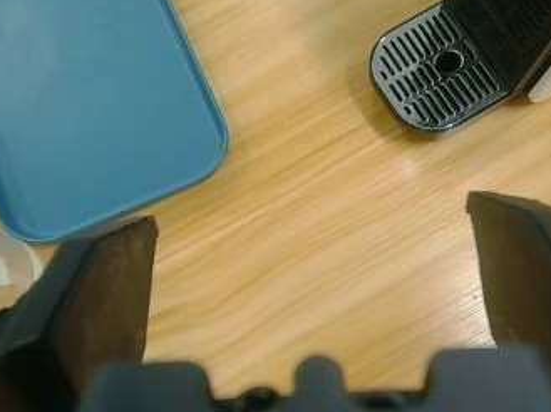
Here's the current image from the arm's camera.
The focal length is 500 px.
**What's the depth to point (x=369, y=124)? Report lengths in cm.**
Approximately 36.8 cm.

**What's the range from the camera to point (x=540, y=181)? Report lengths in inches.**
I'd estimate 13.6 in.

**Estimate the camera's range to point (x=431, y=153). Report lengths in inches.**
That's 14.1 in.

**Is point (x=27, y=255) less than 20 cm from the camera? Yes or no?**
No

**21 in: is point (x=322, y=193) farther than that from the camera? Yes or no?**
No

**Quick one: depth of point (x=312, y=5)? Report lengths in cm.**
It's about 39.8 cm away.

